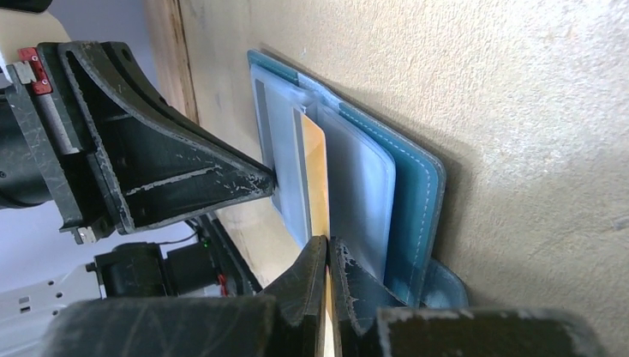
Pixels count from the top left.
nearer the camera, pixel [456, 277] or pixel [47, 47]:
pixel [456, 277]
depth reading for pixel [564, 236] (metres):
0.09
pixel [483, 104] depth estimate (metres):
0.10
